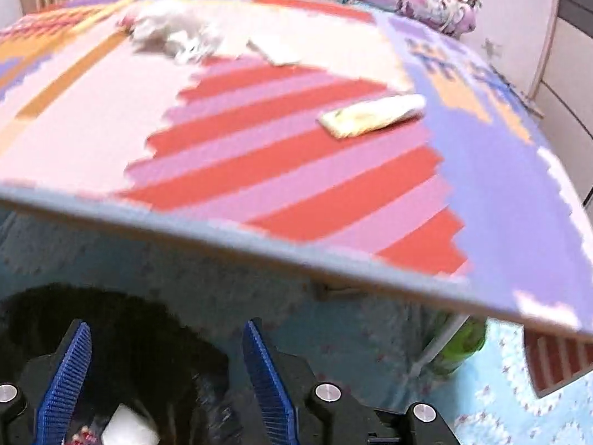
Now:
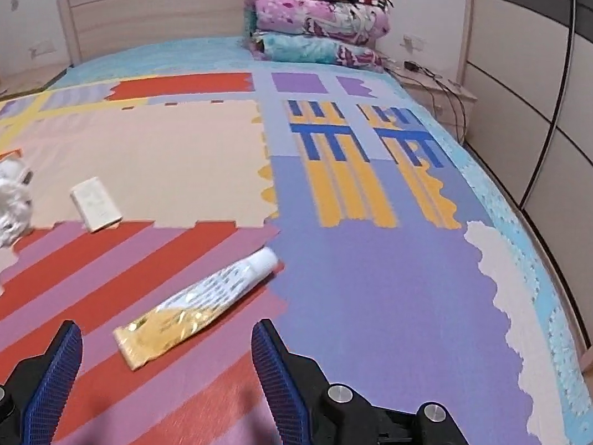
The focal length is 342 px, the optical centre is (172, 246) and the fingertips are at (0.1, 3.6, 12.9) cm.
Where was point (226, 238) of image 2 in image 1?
[381, 91]
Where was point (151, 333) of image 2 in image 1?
[348, 120]
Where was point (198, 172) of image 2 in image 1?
[350, 54]
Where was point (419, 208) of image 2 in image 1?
[506, 123]
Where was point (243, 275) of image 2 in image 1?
[405, 103]
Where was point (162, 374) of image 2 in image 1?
[356, 147]
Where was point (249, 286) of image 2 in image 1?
[409, 114]
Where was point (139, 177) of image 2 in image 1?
[304, 46]
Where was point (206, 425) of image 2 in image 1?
[397, 182]
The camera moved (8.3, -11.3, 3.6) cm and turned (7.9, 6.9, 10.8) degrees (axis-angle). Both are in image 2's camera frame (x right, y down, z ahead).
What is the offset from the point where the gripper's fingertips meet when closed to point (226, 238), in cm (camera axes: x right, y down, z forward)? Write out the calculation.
Match in image 1: (381, 91)
Lens distortion: too large to triangulate
Estimated depth ≈ 21.1 cm
Right of the camera = (x - centre x) × depth / focal length = (226 - 172) × 21.1 / 342 = 3.3 cm
Down from the camera = (y - centre y) × depth / focal length = (238 - 246) × 21.1 / 342 = -0.5 cm
Offset = (right, down, depth) - fingertips = (3.3, -0.5, 21.1) - (0.1, 3.6, 12.9) = (3.2, -4.1, 8.2) cm
Would closing now pinch that exact spot? no
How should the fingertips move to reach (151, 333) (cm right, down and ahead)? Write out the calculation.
Match in image 1: (348, 120)
Lens distortion: too large to triangulate
Estimated depth ≈ 16.9 cm
Right of the camera = (x - centre x) × depth / focal length = (151 - 172) × 16.9 / 342 = -1.0 cm
Down from the camera = (y - centre y) × depth / focal length = (333 - 246) × 16.9 / 342 = 4.3 cm
Offset = (right, down, depth) - fingertips = (-1.0, 4.3, 16.9) - (0.1, 3.6, 12.9) = (-1.1, 0.7, 4.0) cm
Would closing now pinch that exact spot? no
